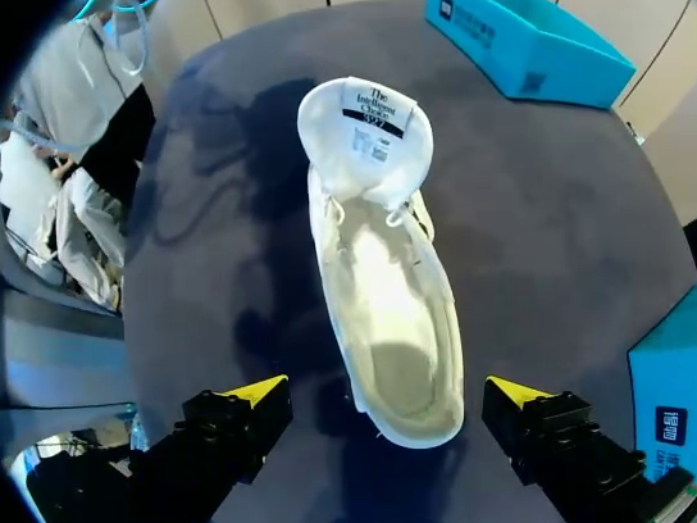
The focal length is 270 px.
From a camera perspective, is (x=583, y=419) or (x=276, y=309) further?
(x=276, y=309)

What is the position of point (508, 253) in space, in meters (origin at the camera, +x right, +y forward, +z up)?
(0.163, 0.244, 0.011)

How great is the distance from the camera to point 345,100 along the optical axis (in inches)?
4.77

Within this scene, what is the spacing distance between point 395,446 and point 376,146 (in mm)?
246

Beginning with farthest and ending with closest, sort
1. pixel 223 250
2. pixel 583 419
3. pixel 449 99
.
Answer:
pixel 449 99
pixel 223 250
pixel 583 419

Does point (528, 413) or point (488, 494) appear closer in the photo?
point (528, 413)

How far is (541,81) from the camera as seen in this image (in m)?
0.267

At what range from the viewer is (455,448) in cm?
19.4

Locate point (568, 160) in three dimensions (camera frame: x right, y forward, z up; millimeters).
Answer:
(301, 268, 154)

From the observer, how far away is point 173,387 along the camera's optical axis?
251mm

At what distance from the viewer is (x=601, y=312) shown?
0.204 meters

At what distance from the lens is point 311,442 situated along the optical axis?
0.707 feet

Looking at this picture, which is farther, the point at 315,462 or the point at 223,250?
the point at 223,250

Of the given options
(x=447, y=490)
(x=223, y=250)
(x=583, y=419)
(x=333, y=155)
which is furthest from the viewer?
(x=223, y=250)

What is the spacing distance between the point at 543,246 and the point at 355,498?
13.18 inches

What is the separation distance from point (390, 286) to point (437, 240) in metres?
0.073

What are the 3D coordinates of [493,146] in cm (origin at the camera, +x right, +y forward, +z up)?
(17.9, 28.6, 15.2)

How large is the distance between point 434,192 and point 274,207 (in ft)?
0.584

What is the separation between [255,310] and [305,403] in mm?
104

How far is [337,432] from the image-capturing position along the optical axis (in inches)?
8.50

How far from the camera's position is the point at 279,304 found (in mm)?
261

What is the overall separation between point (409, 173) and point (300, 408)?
8.71 inches

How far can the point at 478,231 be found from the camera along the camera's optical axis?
255 mm
